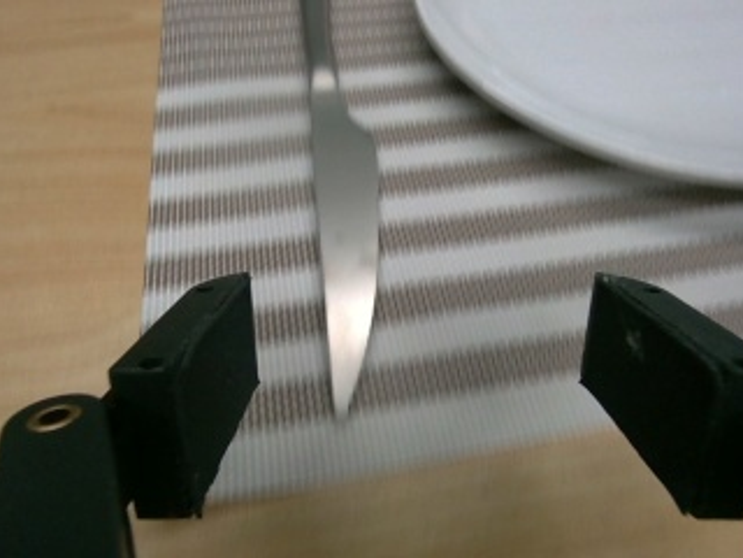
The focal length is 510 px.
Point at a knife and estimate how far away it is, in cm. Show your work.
Pixel: (344, 222)
Endpoints: (315, 209), (380, 205)
Apparent size = √((380 − 315)² + (209 − 205)²) = 65 px
Real size ≈ 2.0 cm
Distance = focal length × real size / apparent size = 510 × 2.0 / 65 = 15.7 cm
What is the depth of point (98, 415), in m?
0.064
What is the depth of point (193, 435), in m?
0.072
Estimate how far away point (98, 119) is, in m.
0.181
